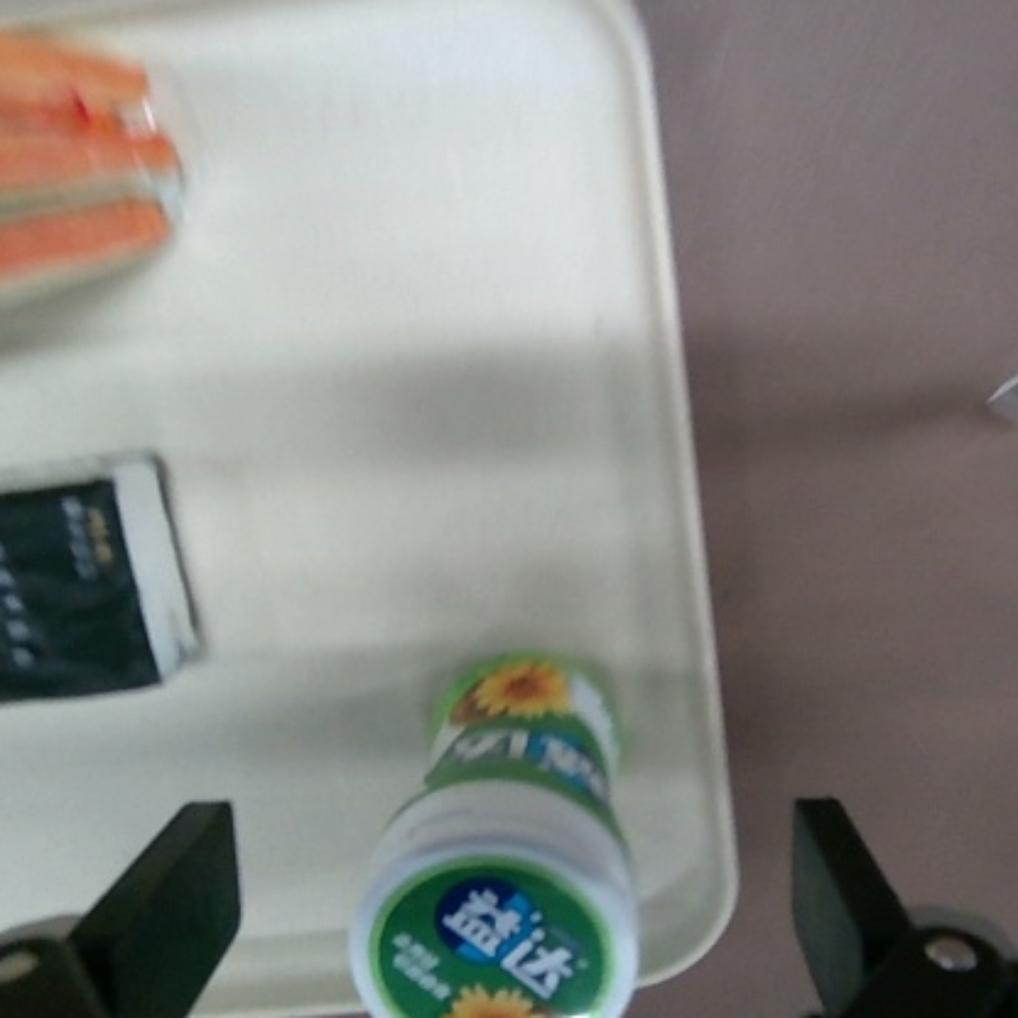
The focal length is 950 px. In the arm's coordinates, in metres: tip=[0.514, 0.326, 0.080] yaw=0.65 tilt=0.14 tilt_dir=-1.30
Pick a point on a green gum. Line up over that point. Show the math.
Green gum: at (501, 901)
Going straight down, the gripper lands at: (563, 599)
Gap right in the image ~ -0.006 m
Gap up in the image ~ -0.024 m
Image right, in the arm's axes = (cos(yaw), sin(yaw)) = (cos(0.65), sin(0.65)) = (0.796, 0.605)
Image up, in the arm's axes = (-sin(yaw), cos(yaw)) = (-0.605, 0.796)
Move = gap right * image right + gap up * image up = -0.006 * (0.796, 0.605) + (-0.024) * (-0.605, 0.796) = (0.010, -0.023) m
New position = tip + move = (0.514, 0.326) + (0.010, -0.023) = (0.524, 0.303) m
Distance to move = sqrt(0.010**2 + (-0.023)**2) = 0.025 m
Lined up to begin with (within 0.02 m)? 0.025 >= 0.02, so no
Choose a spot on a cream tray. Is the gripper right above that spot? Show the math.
Cream tray: at (403, 190)
Going straight down, the gripper lands at: (563, 599)
Gap right in the image ~ -0.035 m
Gap up in the image ~ 0.102 m
Image right, in the arm's axes = (cos(yaw), sin(yaw)) = (cos(0.65), sin(0.65)) = (0.796, 0.605)
Image up, in the arm's axes = (-sin(yaw), cos(yaw)) = (-0.605, 0.796)
Move = gap right * image right + gap up * image up = -0.035 * (0.796, 0.605) + 0.102 * (-0.605, 0.796) = (-0.090, 0.060) m
New position = tip + move = (0.514, 0.326) + (-0.090, 0.060) = (0.424, 0.386) m
Distance to move = sqrt((-0.090)**2 + 0.060**2) = 0.108 m
Lined up (within 0.02 m)? 0.108 >= 0.02, so no
